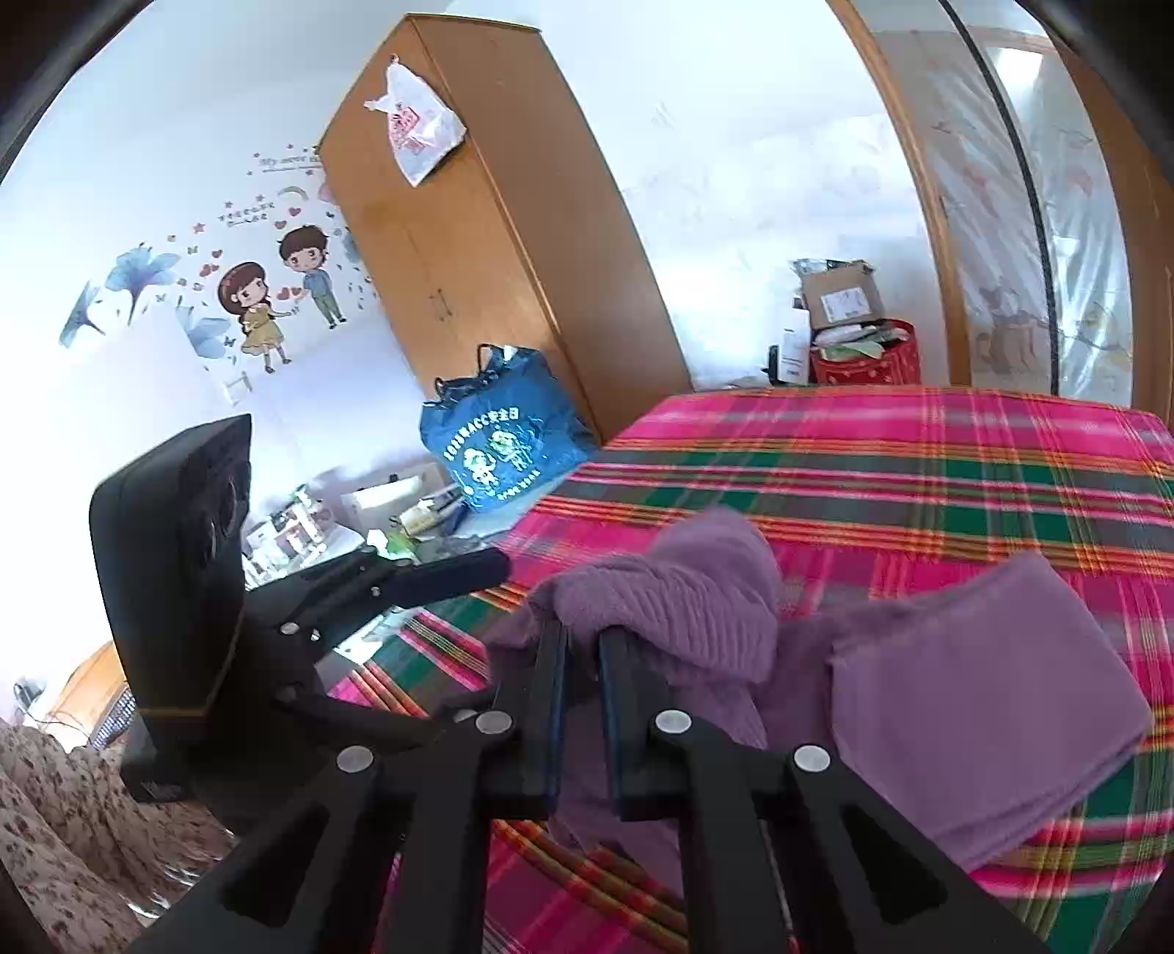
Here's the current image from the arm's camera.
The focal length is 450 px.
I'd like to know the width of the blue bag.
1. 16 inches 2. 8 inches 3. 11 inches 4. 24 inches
3. 11 inches

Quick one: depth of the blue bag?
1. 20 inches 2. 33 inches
2. 33 inches

